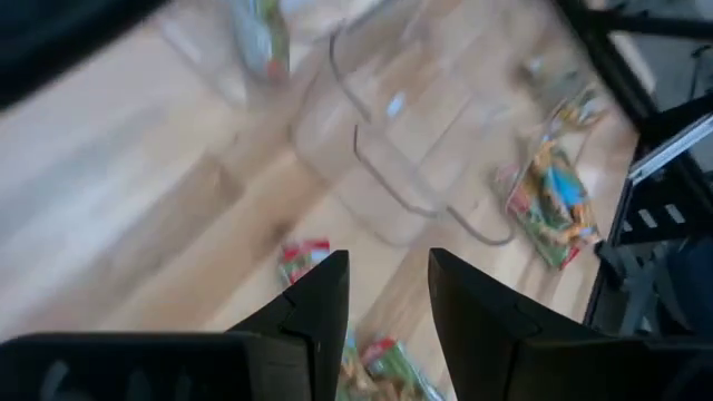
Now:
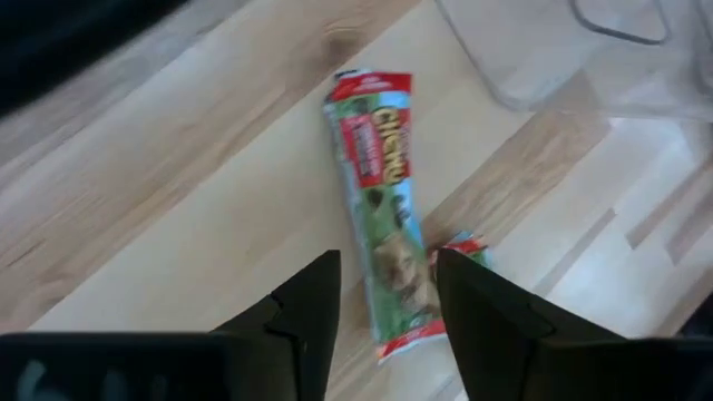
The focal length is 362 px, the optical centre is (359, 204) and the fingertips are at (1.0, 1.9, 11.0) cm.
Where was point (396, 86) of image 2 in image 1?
[319, 247]
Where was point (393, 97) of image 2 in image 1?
[319, 254]
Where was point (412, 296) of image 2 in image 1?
[355, 385]
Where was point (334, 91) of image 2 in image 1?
[283, 255]
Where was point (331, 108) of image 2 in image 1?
[282, 266]
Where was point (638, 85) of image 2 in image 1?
[473, 216]
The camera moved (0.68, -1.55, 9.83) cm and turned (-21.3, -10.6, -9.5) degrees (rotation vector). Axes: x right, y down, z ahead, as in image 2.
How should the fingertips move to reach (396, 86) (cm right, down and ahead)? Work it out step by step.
Match in image 1: (319, 247)
Lens distortion: small
Without the rotation = (319, 247) rotated by (21.3, 10.6, 9.5) degrees = (391, 109)
Disparity in y = 109 - 86 = 23 px
Pixels from centre = 109 - 204 = -95 px
Depth = (focal length * move down - pixels from centre * move ahead) / disparity = (362 * (-1.55) - (-95) * 9.83) / 23 = (-561.1 - (-933.85)) / 23 = 372.75 / 23 = 16.2 cm
Right of the camera = (x - centre x) * depth / focal length = (396 - 359) * 16.2 / 362 = 1.7 cm
Down from the camera = (y - centre y) * depth / focal length = (86 - 204) * 16.2 / 362 = -5.3 cm
Offset = (right, down, depth) - fingertips = (1.7, -5.3, 16.2) - (1.0, 1.9, 11.0) = (0.7, -7.2, 5.2) cm
Between the fingers? no
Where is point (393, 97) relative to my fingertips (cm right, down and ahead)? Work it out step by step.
Match in image 1: (319, 254)
Lens distortion: small, but the shift is too small to rely on once the turn is undone
Estimated depth: about 16.1 cm
Right of the camera = (x - centre x) * depth / focal length = (393 - 359) * 16.1 / 362 = 1.5 cm
Down from the camera = (y - centre y) * depth / focal length = (97 - 204) * 16.1 / 362 = -4.8 cm
Offset = (right, down, depth) - fingertips = (1.5, -4.8, 16.1) - (1.0, 1.9, 11.0) = (0.5, -6.7, 5.1) cm
Between the fingers? no
